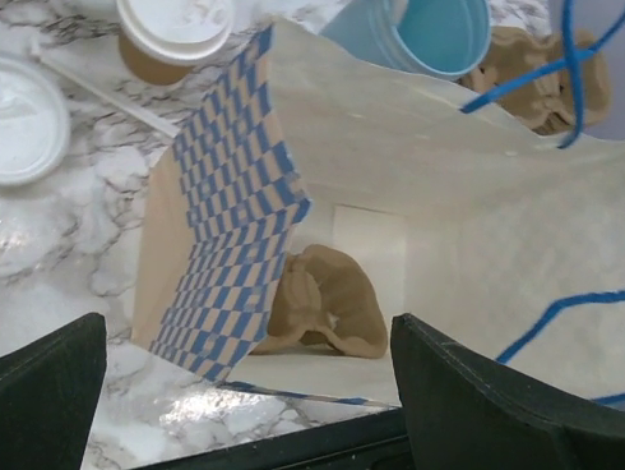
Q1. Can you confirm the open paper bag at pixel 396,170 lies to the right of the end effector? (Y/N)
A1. Y

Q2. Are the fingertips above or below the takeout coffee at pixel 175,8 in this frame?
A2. below

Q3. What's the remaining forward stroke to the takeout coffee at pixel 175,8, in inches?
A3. 11.3 in

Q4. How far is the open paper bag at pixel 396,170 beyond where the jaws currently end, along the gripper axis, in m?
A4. 0.216 m

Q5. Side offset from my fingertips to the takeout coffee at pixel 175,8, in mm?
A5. left 61 mm

